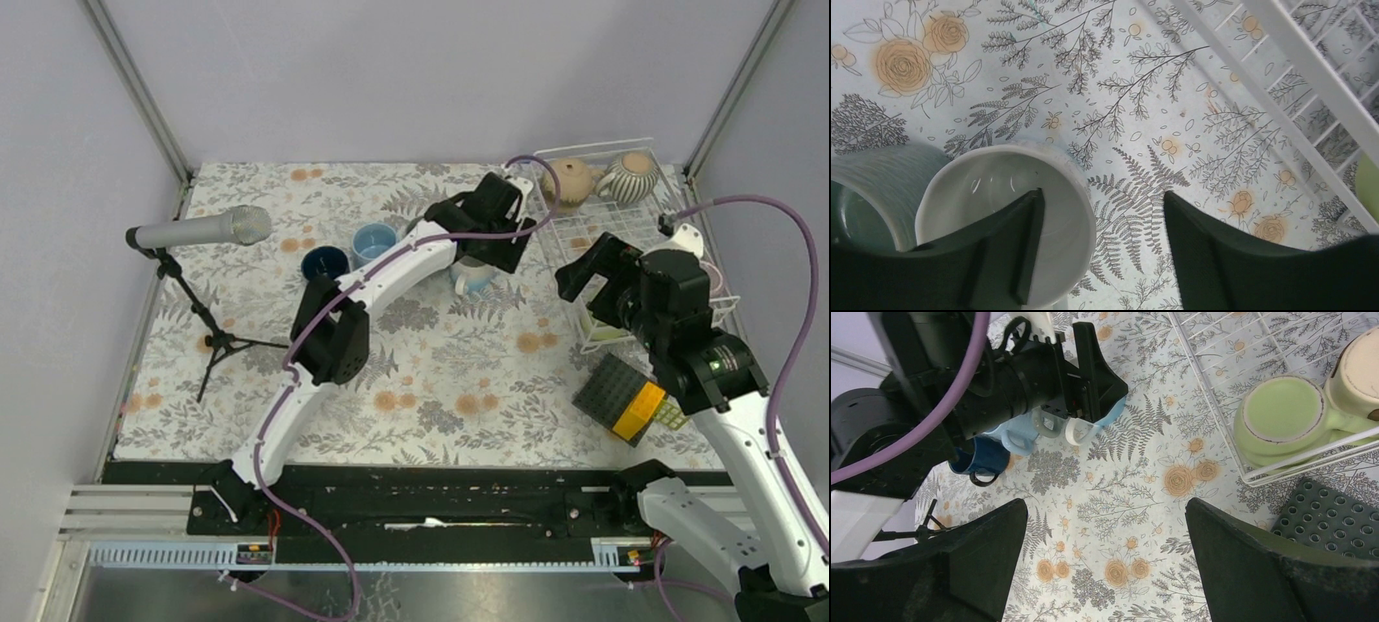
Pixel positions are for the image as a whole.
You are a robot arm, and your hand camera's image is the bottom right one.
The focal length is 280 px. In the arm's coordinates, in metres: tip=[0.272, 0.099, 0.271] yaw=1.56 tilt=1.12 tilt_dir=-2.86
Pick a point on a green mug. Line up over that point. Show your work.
Green mug: at (1283, 415)
Going straight down, the gripper lands at: (1210, 511)
Gap right in the image ~ 0.089 m
Gap up in the image ~ 0.070 m
Image right, in the arm's axes = (cos(yaw), sin(yaw)) = (cos(1.56), sin(1.56)) = (0.011, 1.000)
Image up, in the arm's axes = (-sin(yaw), cos(yaw)) = (-1.000, 0.011)
Move = gap right * image right + gap up * image up = 0.089 * (0.011, 1.000) + 0.070 * (-1.000, 0.011) = (-0.069, 0.090) m
Goal = tip + move = (0.272, 0.099) + (-0.069, 0.090) = (0.203, 0.189) m
Distance to move = sqrt((-0.069)**2 + 0.090**2) = 0.113 m
Already lined up (within 0.02 m)? 0.113 >= 0.02, so no
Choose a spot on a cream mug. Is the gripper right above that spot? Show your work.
Cream mug: at (1358, 369)
Going straight down, the gripper lands at: (1210, 511)
Gap right in the image ~ 0.141 m
Gap up in the image ~ 0.102 m
Image right, in the arm's axes = (cos(yaw), sin(yaw)) = (cos(1.56), sin(1.56)) = (0.011, 1.000)
Image up, in the arm's axes = (-sin(yaw), cos(yaw)) = (-1.000, 0.011)
Move = gap right * image right + gap up * image up = 0.141 * (0.011, 1.000) + 0.102 * (-1.000, 0.011) = (-0.100, 0.142) m
Goal = tip + move = (0.272, 0.099) + (-0.100, 0.142) = (0.172, 0.241) m
Distance to move = sqrt((-0.100)**2 + 0.142**2) = 0.174 m
Lined up (within 0.02 m)? 0.174 >= 0.02, so no
